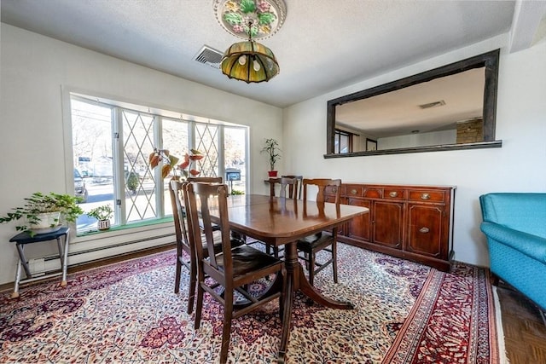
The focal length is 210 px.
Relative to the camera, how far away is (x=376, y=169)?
3127 millimetres

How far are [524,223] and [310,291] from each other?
1.95 metres

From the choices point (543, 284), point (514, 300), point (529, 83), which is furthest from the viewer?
point (529, 83)

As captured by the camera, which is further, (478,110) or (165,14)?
(478,110)

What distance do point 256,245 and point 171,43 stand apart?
272cm

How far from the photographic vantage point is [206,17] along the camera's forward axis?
188 cm

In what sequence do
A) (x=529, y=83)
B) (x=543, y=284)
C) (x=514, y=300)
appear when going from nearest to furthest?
(x=543, y=284) → (x=514, y=300) → (x=529, y=83)

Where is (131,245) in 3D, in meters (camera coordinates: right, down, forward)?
(-1.85, 0.83, 2.70)

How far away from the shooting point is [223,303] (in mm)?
1186

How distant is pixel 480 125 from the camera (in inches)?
89.3

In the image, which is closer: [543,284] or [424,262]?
[543,284]

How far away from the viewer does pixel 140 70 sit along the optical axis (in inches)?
108

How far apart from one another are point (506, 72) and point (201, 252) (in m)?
3.36

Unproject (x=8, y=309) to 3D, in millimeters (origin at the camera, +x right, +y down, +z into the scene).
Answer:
(-2064, 1000, 1616)

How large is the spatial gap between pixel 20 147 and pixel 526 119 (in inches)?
197

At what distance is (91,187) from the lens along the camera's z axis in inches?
105

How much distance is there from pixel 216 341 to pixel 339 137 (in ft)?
10.7

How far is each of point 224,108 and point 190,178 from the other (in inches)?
60.7

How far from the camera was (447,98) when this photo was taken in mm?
2523

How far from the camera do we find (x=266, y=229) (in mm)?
1149

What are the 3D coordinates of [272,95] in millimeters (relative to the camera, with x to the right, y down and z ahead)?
(-8, -1585, 3803)

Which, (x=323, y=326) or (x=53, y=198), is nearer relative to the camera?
(x=323, y=326)

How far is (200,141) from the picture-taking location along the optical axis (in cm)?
361
